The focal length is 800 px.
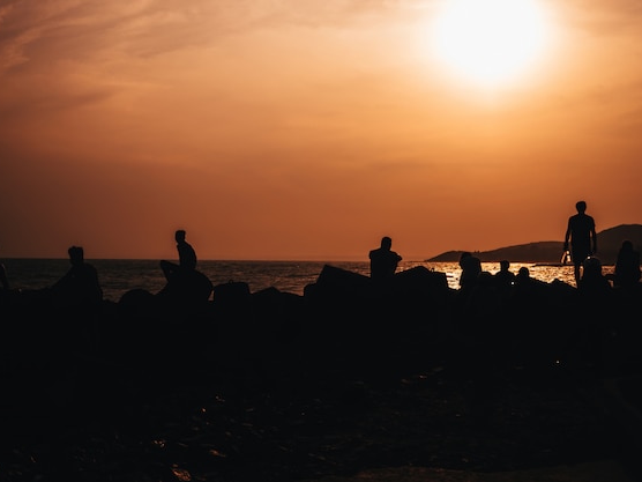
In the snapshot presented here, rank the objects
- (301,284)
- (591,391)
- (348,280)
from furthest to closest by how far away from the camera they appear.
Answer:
(301,284)
(348,280)
(591,391)

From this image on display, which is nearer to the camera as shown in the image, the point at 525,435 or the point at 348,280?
the point at 525,435

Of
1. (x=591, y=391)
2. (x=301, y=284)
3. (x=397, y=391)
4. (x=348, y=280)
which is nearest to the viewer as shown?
(x=591, y=391)

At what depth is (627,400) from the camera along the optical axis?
16.3 ft

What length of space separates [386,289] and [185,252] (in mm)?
4466

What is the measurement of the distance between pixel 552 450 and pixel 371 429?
232 centimetres

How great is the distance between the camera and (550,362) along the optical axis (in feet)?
48.4

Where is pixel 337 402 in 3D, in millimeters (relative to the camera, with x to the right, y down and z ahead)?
(248, 2396, 11803)

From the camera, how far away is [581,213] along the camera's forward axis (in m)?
18.9

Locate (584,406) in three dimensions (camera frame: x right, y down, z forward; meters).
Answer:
(3.81, 2.39, 11.47)

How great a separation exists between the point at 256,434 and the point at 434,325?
7.63m

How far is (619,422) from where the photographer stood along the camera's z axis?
4836mm

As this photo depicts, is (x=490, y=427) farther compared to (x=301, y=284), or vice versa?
(x=301, y=284)

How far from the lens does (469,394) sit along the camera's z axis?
485 inches

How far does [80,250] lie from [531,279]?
9319 millimetres

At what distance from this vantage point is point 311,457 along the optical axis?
934 cm

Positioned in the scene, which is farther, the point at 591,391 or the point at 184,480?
the point at 184,480

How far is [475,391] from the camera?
1253cm

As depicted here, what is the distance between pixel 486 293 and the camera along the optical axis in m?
14.5

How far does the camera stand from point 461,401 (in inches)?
468

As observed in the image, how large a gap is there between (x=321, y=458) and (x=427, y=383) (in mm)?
4171

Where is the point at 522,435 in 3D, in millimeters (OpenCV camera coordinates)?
(2541, 2447, 10025)

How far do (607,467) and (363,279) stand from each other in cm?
947
